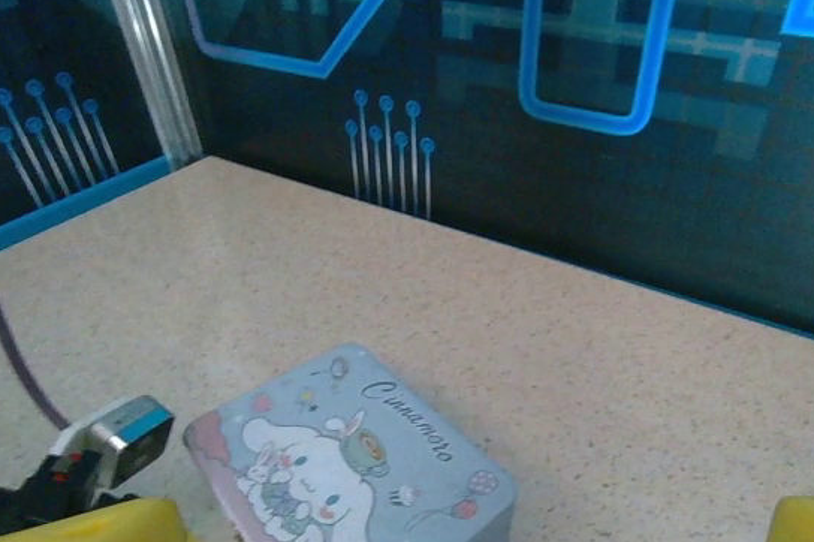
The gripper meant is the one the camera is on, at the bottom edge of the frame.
Prompt: How long is a straight line from the fingertips to the cartoon lid at <352, 490>?
a: 511 mm
b: 248 mm
Response: b

